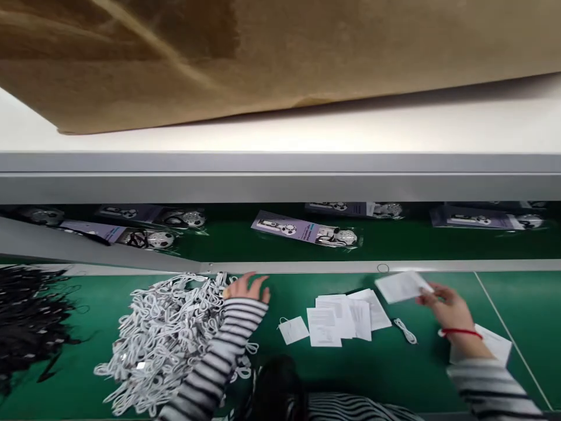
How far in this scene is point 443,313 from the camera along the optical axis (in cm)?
32.3

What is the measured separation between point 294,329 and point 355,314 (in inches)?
6.22

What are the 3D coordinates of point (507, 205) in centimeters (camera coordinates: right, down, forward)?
(74.8, -2.1, 57.3)

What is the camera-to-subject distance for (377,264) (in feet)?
1.74

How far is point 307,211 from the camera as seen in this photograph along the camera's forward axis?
579 mm

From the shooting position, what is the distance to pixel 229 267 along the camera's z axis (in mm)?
541

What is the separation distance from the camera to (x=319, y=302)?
0.48 m

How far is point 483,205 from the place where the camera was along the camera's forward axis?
1.899 feet

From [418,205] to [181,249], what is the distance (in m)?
0.83

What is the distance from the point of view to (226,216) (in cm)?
63.1

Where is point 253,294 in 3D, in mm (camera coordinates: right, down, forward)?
(-57, 235, 389)

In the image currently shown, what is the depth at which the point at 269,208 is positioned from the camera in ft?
1.96

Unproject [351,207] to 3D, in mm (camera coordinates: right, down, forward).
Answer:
(224, -15, 573)

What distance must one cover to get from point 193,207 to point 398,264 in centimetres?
69.3

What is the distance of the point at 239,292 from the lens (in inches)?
15.63
